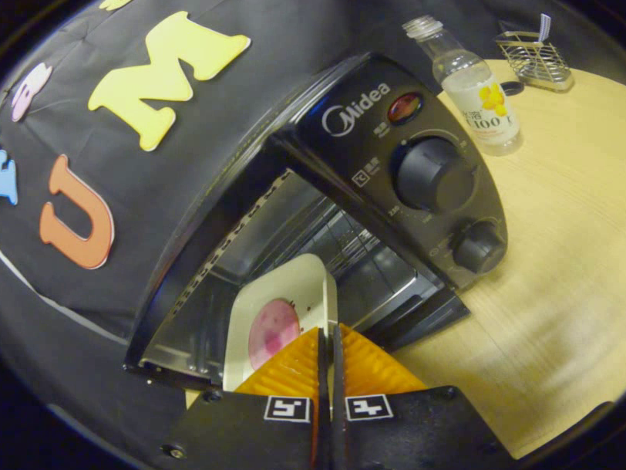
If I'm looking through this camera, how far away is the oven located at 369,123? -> 8.1 centimetres
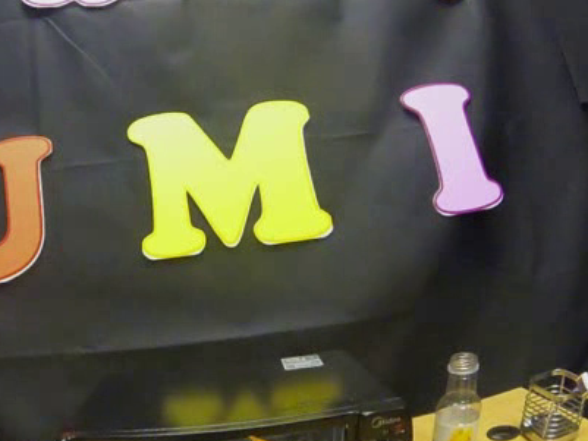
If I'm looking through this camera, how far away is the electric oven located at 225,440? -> 37.3 centimetres
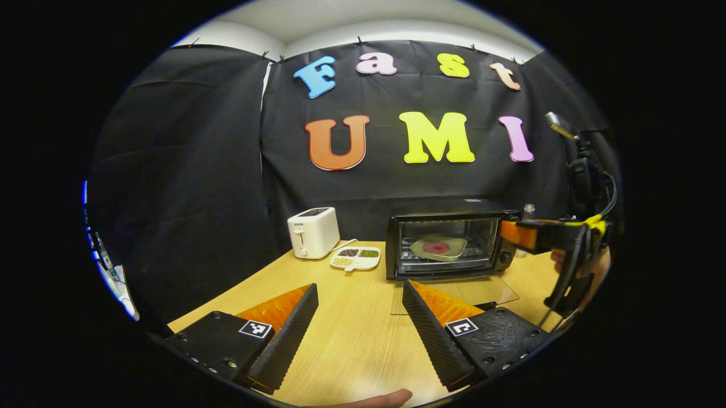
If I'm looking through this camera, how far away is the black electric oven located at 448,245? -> 48.3 centimetres
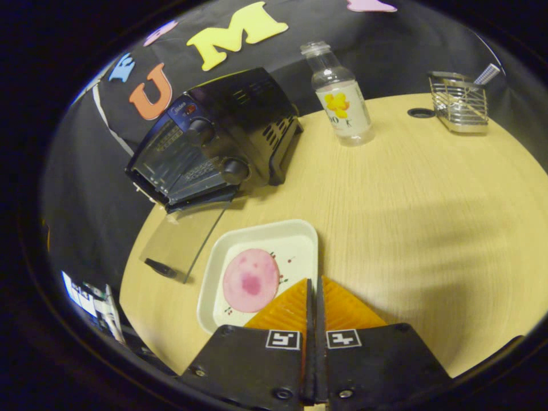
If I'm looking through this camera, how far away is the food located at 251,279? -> 17.8 centimetres
